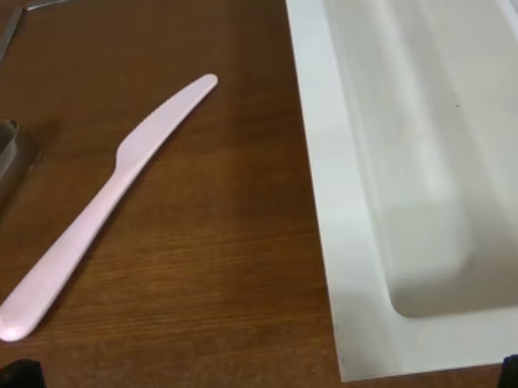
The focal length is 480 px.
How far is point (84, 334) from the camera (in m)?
0.210
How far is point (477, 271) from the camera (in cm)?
19.4
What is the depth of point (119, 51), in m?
0.309
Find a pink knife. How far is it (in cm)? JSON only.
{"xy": [21, 311], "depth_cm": 21.6}
